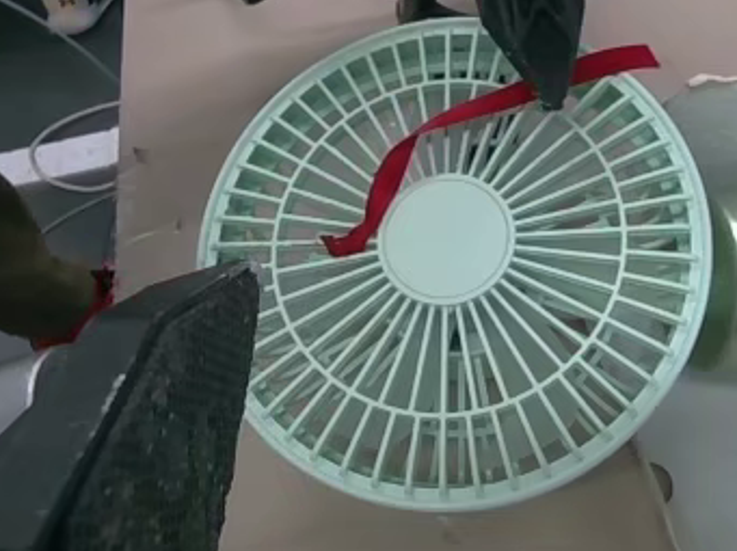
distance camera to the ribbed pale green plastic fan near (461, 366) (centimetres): 22.0
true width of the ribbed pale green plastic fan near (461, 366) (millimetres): 139
